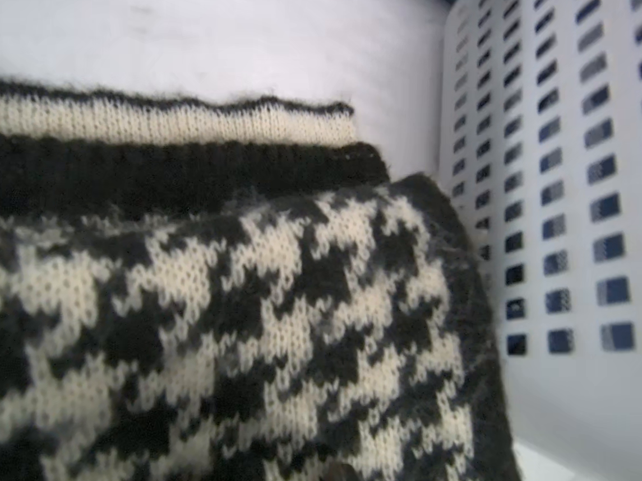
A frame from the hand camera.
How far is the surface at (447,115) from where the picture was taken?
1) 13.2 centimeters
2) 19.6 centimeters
2

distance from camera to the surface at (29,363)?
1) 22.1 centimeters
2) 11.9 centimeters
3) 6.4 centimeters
3

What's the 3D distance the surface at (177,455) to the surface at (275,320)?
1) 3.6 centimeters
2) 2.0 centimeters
1

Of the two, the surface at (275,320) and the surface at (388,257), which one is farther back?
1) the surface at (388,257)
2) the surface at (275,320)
1

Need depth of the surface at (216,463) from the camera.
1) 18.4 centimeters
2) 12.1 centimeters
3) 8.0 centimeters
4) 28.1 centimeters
3

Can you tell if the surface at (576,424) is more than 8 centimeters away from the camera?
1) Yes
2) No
1

